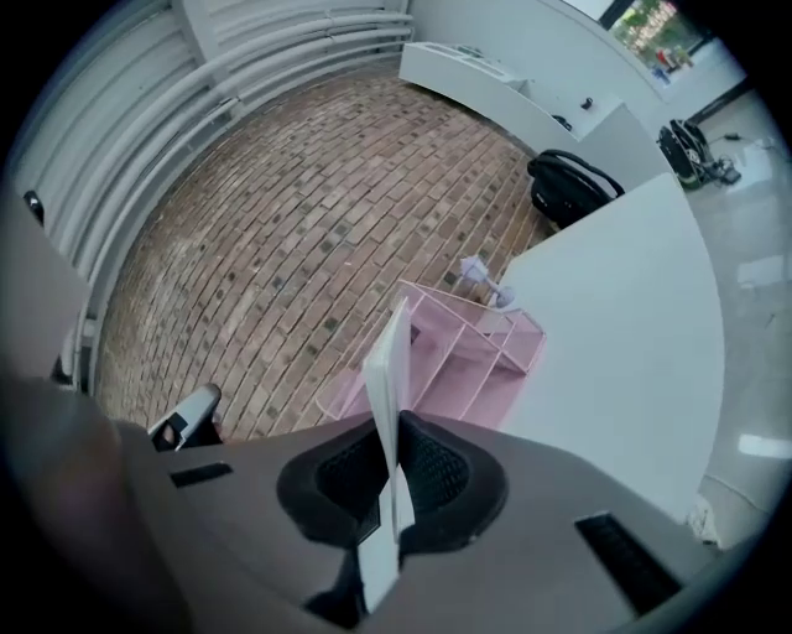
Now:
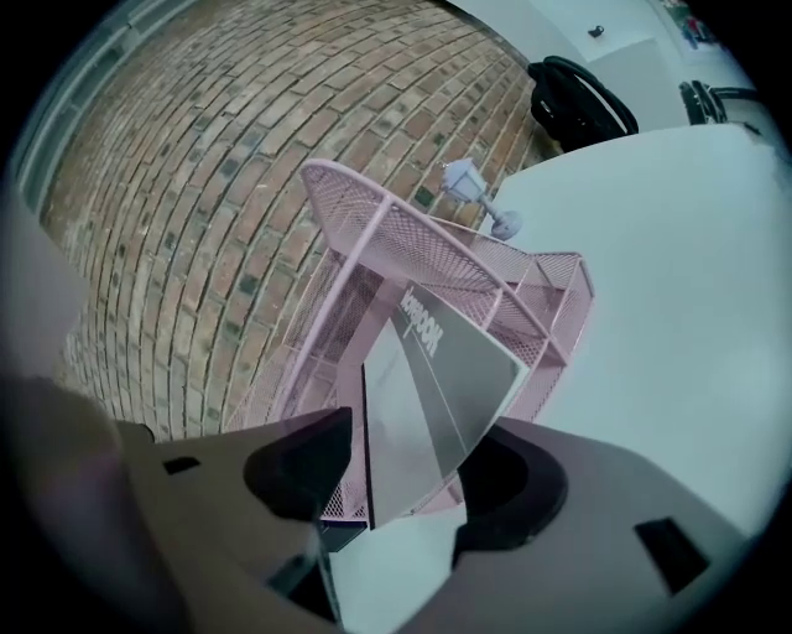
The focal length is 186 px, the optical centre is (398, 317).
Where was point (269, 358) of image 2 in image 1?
[334, 376]
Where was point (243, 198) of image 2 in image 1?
[334, 269]
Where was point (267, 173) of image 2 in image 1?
[352, 256]
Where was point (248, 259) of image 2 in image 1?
[333, 308]
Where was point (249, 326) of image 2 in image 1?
[324, 351]
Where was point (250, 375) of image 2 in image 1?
[315, 387]
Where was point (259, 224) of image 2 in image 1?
[344, 287]
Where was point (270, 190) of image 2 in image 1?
[353, 267]
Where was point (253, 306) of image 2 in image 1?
[330, 338]
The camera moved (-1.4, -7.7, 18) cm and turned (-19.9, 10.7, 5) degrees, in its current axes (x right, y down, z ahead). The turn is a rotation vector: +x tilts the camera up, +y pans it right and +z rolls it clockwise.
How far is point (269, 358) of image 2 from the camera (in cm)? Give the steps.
Same point in image 1: (334, 376)
Lens distortion: too large to triangulate
Estimated depth ≈ 36.1 cm
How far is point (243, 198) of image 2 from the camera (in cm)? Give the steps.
Same point in image 1: (334, 269)
Lens distortion: too large to triangulate
Estimated depth ≈ 27.6 cm
